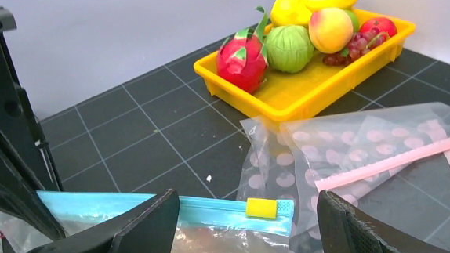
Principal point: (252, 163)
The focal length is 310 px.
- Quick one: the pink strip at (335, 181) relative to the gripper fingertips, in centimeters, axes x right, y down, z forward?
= [11.1, 0.6, 25.2]
